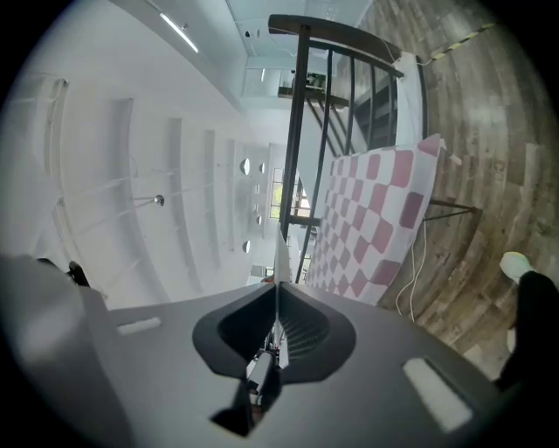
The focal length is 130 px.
Q1. Tell which is farther away: the point at (362, 193) or the point at (323, 252). Reply in plain English.
A1. Measured from the camera, the farther of the point at (362, 193) and the point at (323, 252) is the point at (323, 252).

Q2. Which one's nearer, the point at (352, 183) or the point at (329, 154)? Reply in plain English.
A2. The nearer to the camera, of the point at (352, 183) and the point at (329, 154), is the point at (352, 183).

Q3. The point at (323, 252) is how far from the point at (314, 147)? Reply in plain English.
A3. The distance of the point at (314, 147) from the point at (323, 252) is about 196.7 centimeters.

Q4. What is the depth value of the point at (372, 254)? Reply in plain English.
A4. In this image, the depth of the point at (372, 254) is roughly 35.7 centimeters.

Q5. I want the one farther from the camera, the point at (365, 252) or the point at (314, 147). Reply in plain English.
A5. In this photo, of the point at (365, 252) and the point at (314, 147), the more distant one is the point at (314, 147).

Q6. How distant is the point at (365, 252) from the point at (362, 193)? Reply in plain English.
A6. The segment joining the point at (362, 193) and the point at (365, 252) has a length of 21.6 centimeters.

